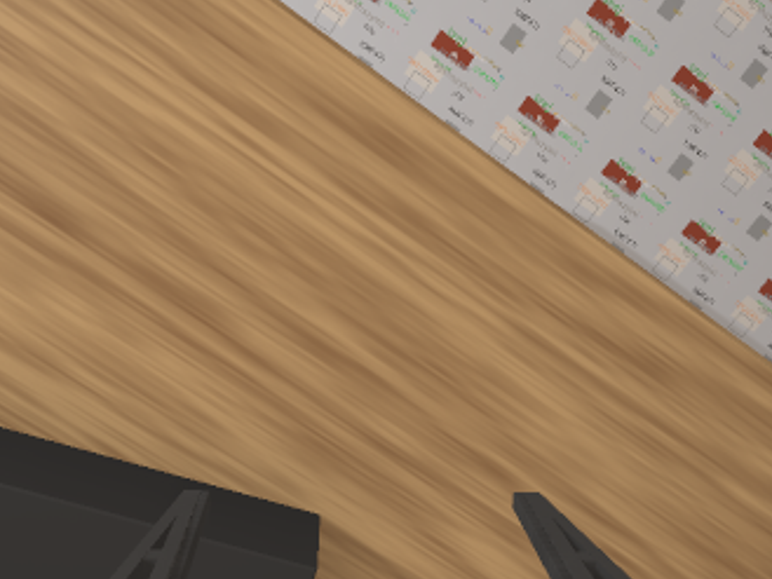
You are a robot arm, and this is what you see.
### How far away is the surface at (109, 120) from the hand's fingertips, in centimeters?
About 14.2 cm.

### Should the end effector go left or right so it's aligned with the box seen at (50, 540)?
Left.

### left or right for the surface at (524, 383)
Right.

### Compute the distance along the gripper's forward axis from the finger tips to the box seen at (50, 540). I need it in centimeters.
About 2.8 cm.

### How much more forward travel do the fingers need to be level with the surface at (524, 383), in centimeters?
About 6.4 cm.

